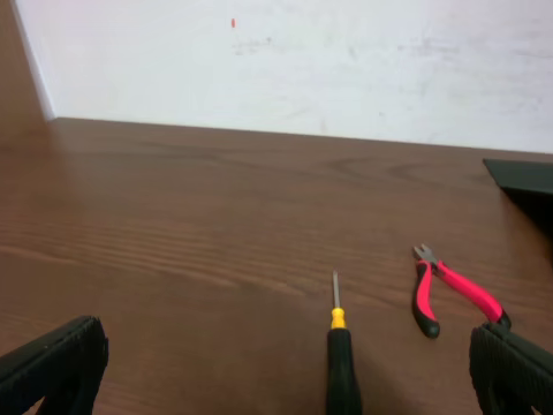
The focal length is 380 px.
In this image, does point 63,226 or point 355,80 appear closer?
point 63,226

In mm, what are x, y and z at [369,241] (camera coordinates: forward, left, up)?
(391, -98, -36)

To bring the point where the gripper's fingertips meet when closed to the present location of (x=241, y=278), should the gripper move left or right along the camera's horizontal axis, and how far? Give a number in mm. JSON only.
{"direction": "left", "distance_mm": 35}

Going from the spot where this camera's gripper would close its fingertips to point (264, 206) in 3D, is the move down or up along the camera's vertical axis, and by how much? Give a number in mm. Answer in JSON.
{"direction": "up", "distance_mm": 35}

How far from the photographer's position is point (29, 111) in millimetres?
674

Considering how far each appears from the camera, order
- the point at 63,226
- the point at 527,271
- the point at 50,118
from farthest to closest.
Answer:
the point at 50,118
the point at 63,226
the point at 527,271

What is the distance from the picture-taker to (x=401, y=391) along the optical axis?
0.830 feet

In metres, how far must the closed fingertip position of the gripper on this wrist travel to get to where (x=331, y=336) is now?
0.20

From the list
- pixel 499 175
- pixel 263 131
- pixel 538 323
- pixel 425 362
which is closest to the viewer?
pixel 425 362

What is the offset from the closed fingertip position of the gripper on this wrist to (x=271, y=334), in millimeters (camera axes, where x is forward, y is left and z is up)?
(202, 6, -67)

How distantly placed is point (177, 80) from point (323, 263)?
433mm

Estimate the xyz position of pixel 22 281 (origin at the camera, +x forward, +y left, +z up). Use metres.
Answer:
(0.355, 0.237, -0.069)

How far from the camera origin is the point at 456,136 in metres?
0.57

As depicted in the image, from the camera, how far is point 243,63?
590mm

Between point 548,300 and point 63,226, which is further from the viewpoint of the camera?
point 63,226

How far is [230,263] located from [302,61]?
1.149ft

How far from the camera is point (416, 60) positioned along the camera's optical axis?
1.720ft

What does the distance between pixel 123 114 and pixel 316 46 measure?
1.225 feet

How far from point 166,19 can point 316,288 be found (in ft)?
1.60

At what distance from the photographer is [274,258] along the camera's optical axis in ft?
1.22

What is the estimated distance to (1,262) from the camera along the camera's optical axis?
0.38 metres

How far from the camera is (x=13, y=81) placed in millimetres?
639

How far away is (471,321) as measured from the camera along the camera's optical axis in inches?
11.81

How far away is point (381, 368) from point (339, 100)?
42.4cm

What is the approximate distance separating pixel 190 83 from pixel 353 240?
0.41 m

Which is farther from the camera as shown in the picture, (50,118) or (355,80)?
(50,118)

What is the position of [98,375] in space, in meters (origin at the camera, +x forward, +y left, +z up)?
(0.096, 0.045, -0.043)
